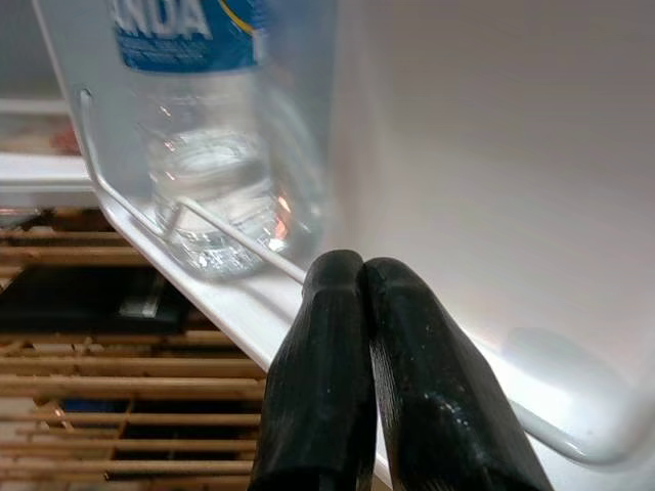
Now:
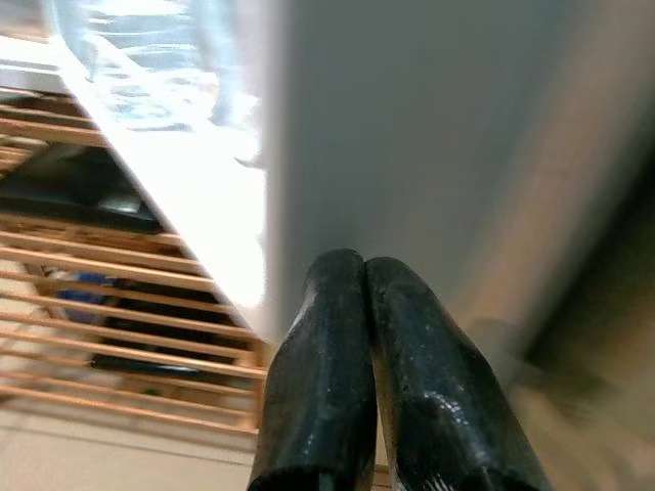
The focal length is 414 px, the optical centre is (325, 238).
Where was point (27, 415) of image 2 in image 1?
out of view
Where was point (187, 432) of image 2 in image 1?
out of view
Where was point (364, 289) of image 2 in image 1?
on the gripper
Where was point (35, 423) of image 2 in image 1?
out of view
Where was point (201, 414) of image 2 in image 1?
out of view
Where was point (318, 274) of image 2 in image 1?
on the gripper
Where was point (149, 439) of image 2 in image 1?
out of view
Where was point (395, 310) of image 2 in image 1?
on the gripper
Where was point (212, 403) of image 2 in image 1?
out of view
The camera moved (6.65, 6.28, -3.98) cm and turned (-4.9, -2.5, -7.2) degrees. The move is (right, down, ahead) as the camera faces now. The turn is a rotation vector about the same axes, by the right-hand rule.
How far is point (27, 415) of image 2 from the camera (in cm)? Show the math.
Match in image 1: out of view, so can't triangulate
Depth by eye ≈ 85.5 cm
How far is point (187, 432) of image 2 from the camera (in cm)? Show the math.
Match in image 1: out of view, so can't triangulate
Depth by eye ≈ 85.3 cm
